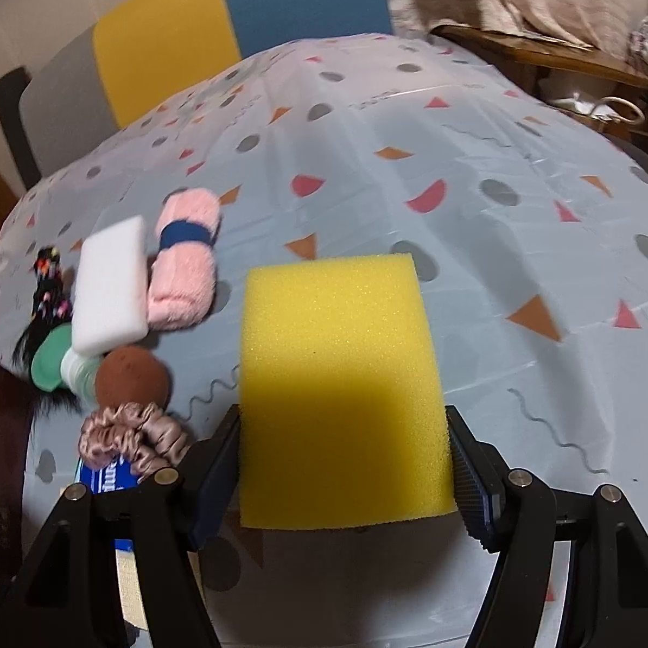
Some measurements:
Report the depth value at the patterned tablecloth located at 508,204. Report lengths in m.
0.207 m
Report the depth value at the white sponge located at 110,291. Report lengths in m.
0.176 m
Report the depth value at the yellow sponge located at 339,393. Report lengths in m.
0.101 m
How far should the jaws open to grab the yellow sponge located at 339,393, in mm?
64 mm
